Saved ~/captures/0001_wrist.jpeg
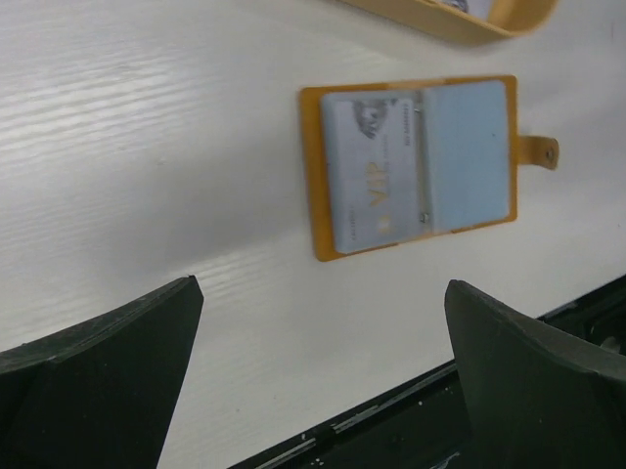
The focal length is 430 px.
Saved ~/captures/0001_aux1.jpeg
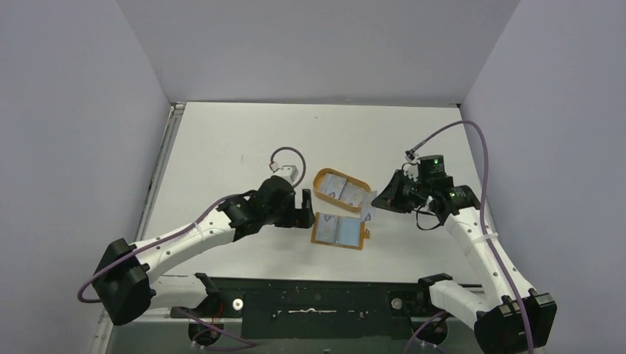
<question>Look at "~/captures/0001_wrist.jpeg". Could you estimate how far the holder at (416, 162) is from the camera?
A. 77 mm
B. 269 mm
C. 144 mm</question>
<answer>B</answer>
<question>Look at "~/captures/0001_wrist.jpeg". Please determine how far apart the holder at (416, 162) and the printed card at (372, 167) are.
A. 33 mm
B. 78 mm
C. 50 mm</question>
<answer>A</answer>
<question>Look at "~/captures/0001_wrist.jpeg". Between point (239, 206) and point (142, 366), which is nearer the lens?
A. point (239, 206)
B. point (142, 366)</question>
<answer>B</answer>
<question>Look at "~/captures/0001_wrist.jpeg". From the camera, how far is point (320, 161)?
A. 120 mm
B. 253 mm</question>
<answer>B</answer>
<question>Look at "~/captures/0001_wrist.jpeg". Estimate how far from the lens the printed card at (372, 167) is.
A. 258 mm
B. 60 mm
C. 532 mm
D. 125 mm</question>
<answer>A</answer>
